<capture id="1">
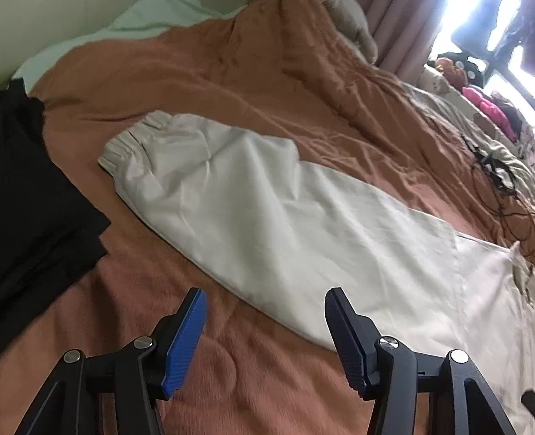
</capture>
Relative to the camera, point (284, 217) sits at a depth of 25 cm.
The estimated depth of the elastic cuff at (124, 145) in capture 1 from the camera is 23 cm.
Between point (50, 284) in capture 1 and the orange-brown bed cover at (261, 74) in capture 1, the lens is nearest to point (50, 284) in capture 1.
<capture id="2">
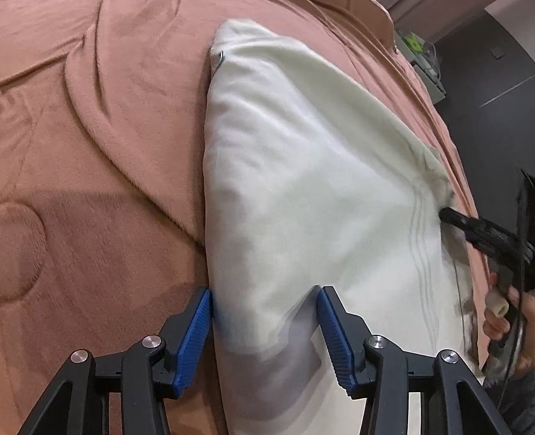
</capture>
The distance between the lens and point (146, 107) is 14 cm.
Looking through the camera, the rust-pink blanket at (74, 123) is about 12 cm away.
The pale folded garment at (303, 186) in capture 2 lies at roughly 14 cm from the camera.
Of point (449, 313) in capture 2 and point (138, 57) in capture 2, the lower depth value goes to point (138, 57) in capture 2.
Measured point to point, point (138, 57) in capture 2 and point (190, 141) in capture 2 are 9 cm apart.
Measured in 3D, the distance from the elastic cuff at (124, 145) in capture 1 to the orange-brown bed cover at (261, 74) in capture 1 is 36 cm.
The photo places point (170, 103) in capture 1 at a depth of 31 cm.
